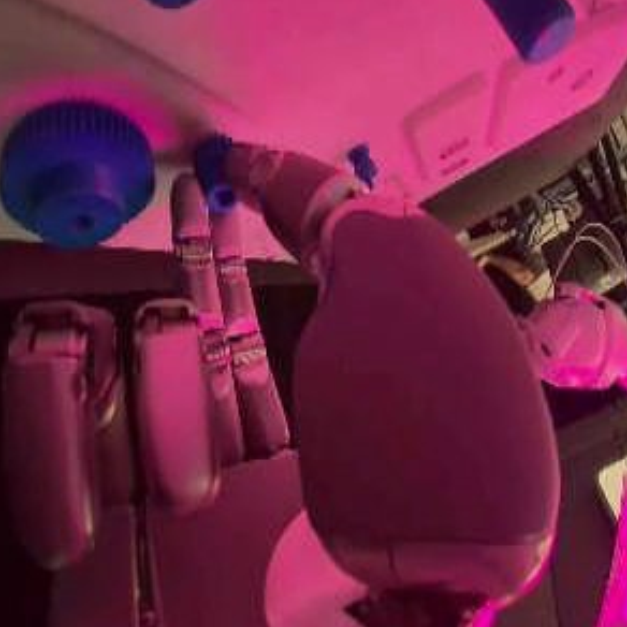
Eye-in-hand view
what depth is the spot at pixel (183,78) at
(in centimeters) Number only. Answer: 7.6
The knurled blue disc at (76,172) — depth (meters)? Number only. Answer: 0.072
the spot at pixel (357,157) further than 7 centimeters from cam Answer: yes
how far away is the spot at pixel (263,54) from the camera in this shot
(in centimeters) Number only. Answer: 8.1
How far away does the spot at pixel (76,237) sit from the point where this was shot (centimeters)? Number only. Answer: 9.0
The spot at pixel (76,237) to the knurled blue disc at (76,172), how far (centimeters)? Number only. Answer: 2.8
